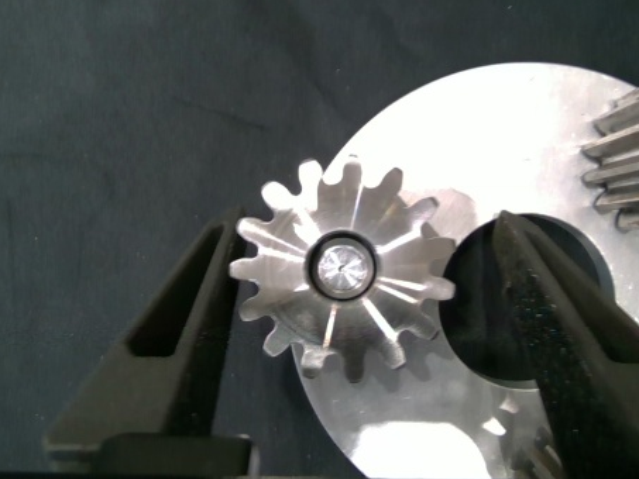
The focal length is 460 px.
**Where along the depth axis is the larger gear at (344,271), counting from the camera? (Unit: inches) Leave out the unit.**
3.9

**Where along the depth axis is point (110,238), counting from the camera? (Unit: inches) Leave out the unit.**
5.7

**Where along the depth axis is point (195,406), counting from the camera? (Unit: inches) Leave out the unit.**
3.1

**Where along the depth axis is point (298,336), counting from the camera? (Unit: inches) Leave out the unit.**
3.9

